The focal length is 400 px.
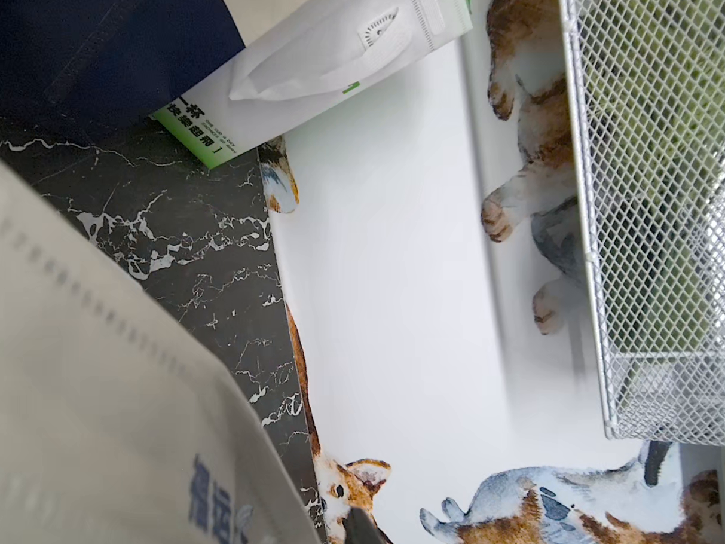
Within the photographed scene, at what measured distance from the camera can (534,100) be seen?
40.0 cm

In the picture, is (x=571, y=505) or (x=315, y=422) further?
(x=315, y=422)

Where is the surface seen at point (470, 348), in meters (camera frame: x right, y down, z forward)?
(0.111, 0.079, 0.456)

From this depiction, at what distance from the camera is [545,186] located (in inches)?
16.02

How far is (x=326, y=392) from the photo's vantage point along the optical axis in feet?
1.75

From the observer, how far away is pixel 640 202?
11.03 inches

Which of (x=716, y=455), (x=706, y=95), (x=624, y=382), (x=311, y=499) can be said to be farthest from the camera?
(x=311, y=499)

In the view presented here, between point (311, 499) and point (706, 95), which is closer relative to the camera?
point (706, 95)

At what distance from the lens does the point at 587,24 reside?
279 mm

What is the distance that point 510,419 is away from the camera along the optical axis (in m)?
0.45

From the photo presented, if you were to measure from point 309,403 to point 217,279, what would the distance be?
0.23m

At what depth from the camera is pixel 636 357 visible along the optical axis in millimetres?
288

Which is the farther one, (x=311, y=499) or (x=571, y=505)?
(x=311, y=499)

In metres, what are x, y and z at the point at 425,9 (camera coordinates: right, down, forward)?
(0.038, -0.162, 0.290)

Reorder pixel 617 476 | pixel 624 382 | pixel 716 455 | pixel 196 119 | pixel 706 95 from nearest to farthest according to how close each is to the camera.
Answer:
pixel 706 95, pixel 624 382, pixel 196 119, pixel 716 455, pixel 617 476

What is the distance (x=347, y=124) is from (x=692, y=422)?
38.3 cm

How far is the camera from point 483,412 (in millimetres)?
460

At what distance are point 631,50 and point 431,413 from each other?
35.4 centimetres

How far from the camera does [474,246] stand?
0.44 meters

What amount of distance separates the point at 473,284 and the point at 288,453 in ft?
0.94

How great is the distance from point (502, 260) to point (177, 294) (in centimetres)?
32.2

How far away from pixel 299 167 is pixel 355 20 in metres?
0.24

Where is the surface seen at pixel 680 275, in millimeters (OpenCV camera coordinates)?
(186, 4, 278)
